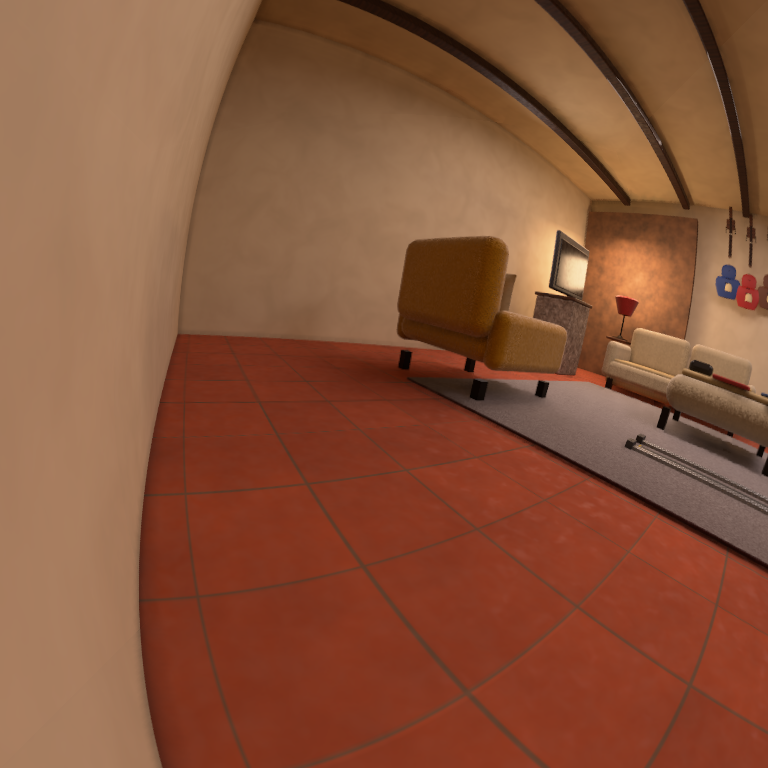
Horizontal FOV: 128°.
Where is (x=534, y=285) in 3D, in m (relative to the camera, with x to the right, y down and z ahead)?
(2.113, -1.383, 4.382)

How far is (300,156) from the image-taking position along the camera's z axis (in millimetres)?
2418

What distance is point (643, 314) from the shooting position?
4.015 meters

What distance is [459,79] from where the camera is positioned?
2.523m

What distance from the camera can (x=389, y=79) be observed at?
2492 millimetres

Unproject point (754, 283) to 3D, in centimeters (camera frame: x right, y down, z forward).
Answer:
(484.4, -131.4, 245.5)

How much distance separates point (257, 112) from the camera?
2.090 metres

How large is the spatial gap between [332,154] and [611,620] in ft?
11.033

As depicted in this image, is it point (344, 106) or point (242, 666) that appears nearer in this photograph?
point (242, 666)

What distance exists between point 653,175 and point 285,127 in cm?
456.8

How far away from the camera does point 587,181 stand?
4.049 metres

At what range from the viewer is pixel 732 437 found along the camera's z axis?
210.9cm

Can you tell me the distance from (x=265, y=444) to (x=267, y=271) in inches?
81.81

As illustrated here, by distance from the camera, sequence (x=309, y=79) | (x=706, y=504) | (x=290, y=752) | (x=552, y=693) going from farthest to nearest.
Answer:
(x=309, y=79), (x=706, y=504), (x=552, y=693), (x=290, y=752)

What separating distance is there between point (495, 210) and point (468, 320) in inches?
110.22

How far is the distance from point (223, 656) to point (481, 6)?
11.649 ft

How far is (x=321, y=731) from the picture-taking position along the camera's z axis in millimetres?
253

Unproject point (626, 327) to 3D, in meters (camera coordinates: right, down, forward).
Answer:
(3.679, -0.857, 4.274)

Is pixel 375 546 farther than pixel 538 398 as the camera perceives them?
No

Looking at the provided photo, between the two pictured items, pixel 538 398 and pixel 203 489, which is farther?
pixel 538 398

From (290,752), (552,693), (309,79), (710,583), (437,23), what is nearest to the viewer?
(290,752)

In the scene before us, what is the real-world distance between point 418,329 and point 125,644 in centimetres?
208.4

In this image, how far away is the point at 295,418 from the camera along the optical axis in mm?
1211
